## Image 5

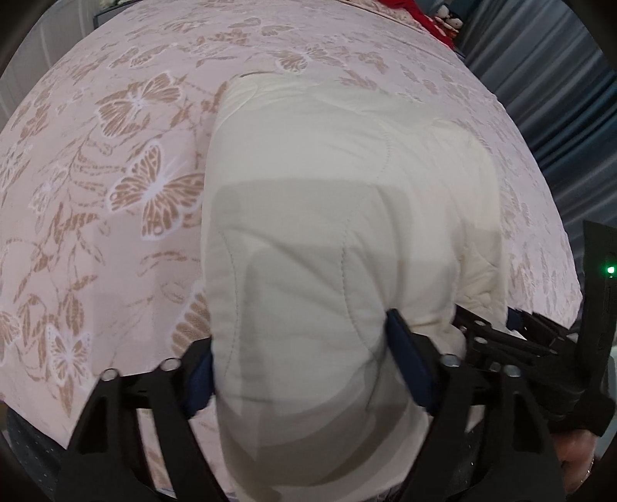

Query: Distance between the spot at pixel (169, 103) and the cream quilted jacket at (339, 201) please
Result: Around 265 millimetres, point to point.
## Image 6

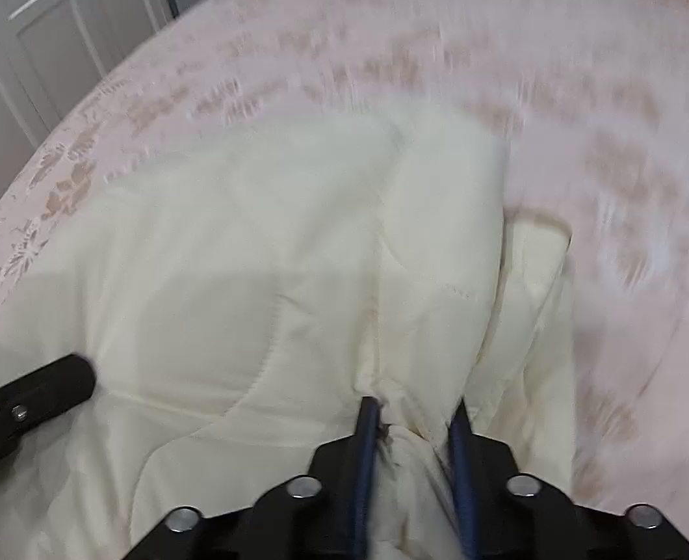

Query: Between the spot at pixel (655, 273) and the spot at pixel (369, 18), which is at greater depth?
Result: The spot at pixel (369, 18) is farther.
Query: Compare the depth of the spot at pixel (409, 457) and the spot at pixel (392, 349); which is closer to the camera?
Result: Closer: the spot at pixel (409, 457)
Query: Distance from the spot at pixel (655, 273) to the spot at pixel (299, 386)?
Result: Estimated: 253 millimetres.
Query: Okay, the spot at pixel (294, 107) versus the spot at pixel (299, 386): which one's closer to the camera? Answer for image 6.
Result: It looks like the spot at pixel (299, 386) is nearer.
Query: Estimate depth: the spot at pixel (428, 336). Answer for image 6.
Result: Somewhere near 116 millimetres.
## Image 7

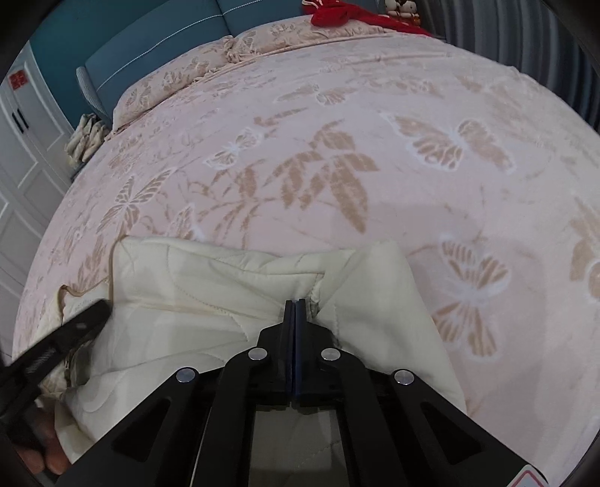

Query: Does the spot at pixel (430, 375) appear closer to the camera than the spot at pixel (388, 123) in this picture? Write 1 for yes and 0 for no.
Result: 1
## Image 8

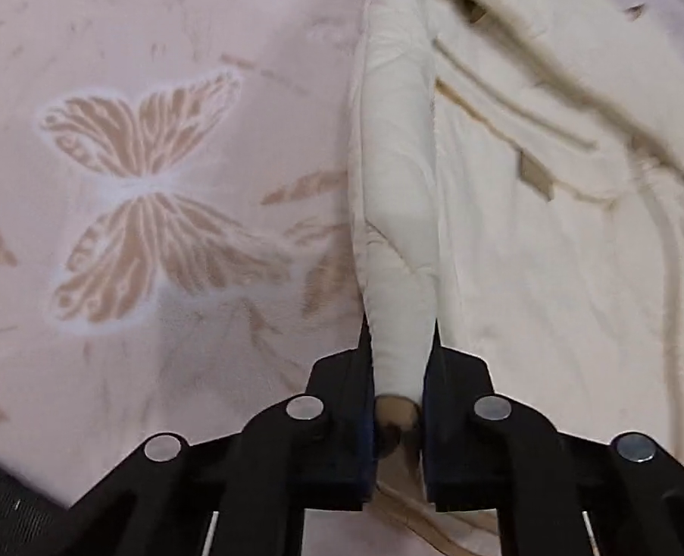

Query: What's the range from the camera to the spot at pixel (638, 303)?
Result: Roughly 244 millimetres from the viewpoint.
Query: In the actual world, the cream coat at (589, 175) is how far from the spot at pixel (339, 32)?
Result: It comes to 183 millimetres.
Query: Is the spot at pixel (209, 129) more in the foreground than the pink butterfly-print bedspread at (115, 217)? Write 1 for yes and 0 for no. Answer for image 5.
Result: 0
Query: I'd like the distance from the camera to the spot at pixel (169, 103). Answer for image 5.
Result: The camera is 213 millimetres from the spot at pixel (169, 103).
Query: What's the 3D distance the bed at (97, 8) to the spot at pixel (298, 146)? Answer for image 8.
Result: The distance is about 138 millimetres.
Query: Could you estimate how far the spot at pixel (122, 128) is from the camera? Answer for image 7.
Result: It's roughly 709 millimetres from the lens.
